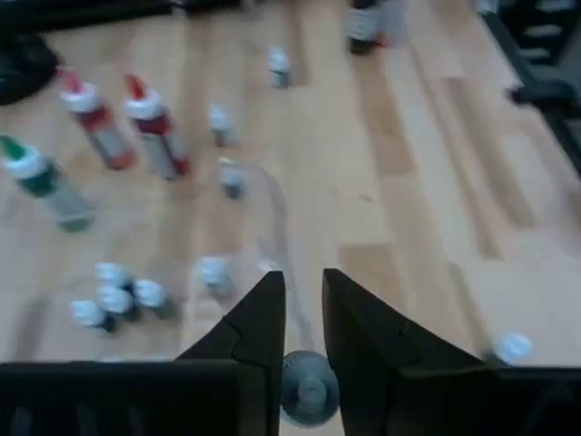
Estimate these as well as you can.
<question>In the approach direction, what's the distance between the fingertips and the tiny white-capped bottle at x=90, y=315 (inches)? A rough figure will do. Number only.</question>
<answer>7</answer>
